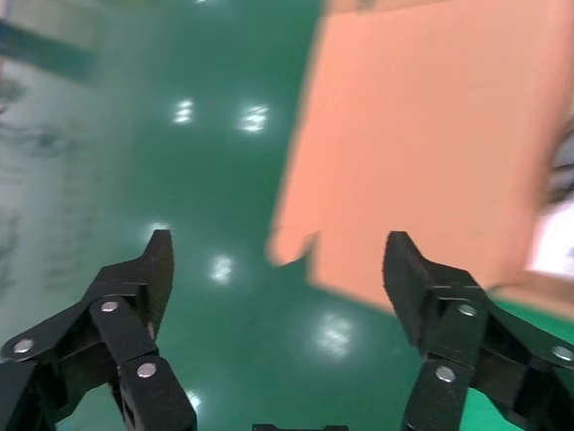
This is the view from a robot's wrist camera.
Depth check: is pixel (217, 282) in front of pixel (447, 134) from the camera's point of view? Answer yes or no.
no
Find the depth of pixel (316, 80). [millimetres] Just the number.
465
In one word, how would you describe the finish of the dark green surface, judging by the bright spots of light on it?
Glossy
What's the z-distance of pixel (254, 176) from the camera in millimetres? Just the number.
540
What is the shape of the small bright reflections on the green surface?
They are small, roughly round or oval spots.
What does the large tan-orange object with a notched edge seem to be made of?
Cardboard
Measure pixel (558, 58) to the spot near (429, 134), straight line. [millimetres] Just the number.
98
